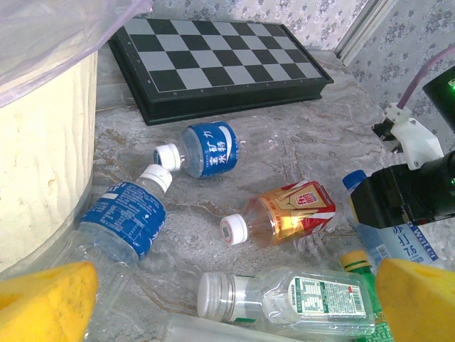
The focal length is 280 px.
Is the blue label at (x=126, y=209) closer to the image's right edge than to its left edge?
No.

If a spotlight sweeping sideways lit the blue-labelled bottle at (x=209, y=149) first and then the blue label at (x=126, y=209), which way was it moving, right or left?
Left.

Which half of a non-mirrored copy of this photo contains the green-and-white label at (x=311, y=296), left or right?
Right.

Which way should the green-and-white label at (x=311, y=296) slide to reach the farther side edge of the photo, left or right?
Left.

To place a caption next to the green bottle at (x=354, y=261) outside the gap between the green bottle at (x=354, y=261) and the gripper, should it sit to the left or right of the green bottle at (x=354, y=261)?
Right.

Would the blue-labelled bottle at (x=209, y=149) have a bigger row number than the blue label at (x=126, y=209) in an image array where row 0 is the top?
No.

